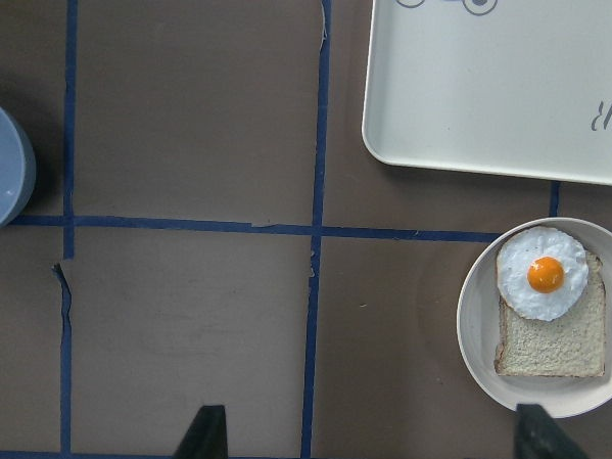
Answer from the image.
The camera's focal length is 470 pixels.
Operator: Does the tray at <512, 87> appear on the left or right relative to the tool tip?
Robot: Right.
Operator: would 200 millimetres of forward travel leave the gripper short of the plate at <566, 398>
Robot: Yep.
Operator: Fingertips to the bread: how far?
Robot: About 382 millimetres.
Operator: how far to the fried egg from the fingertips
Robot: About 351 millimetres.
Operator: gripper to the plate at <566, 398>: go left or go right?
Robot: Right.
Operator: Would moving the gripper 400 millimetres in its pointing direction leave it still before the tray at <512, 87>?
Robot: Nope.
Operator: Given the wrist camera frame, should the end effector be moved up or down to point directly at the tray at <512, 87>?
Robot: Up.
